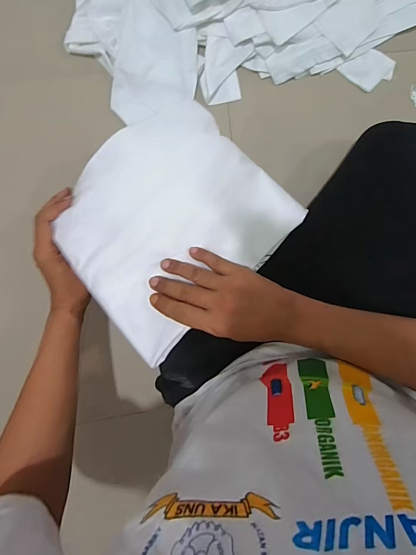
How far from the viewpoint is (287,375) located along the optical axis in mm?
382

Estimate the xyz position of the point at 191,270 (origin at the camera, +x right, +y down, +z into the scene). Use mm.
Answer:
(-17, -13, 422)

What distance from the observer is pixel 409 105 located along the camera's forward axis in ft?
1.840

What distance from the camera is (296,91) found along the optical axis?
1.866ft

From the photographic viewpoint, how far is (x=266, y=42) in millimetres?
513

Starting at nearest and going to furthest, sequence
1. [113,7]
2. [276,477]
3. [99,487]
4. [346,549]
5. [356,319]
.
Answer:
1. [346,549]
2. [276,477]
3. [356,319]
4. [113,7]
5. [99,487]

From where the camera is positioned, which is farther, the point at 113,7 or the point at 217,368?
the point at 113,7

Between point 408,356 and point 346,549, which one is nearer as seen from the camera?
point 346,549

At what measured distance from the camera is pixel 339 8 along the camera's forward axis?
19.26 inches

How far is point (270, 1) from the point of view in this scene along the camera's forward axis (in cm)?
48.3

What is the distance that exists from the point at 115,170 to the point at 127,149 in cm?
3.2

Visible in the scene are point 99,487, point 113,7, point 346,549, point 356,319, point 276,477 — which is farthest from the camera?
point 99,487

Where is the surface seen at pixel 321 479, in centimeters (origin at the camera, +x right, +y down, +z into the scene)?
(8.6, 14.3, 27.0)

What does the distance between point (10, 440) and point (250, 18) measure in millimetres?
677

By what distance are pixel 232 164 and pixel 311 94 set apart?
0.267 meters

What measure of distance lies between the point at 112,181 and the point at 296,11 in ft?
1.379

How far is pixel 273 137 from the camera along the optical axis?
600 mm

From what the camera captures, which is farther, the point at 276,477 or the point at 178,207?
the point at 178,207

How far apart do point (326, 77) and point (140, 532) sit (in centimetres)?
65.9

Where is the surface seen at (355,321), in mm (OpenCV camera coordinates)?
(167, 46, 376)

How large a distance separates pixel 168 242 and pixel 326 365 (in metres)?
0.242

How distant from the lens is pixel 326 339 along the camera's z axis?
0.391 meters

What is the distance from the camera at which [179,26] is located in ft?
1.696
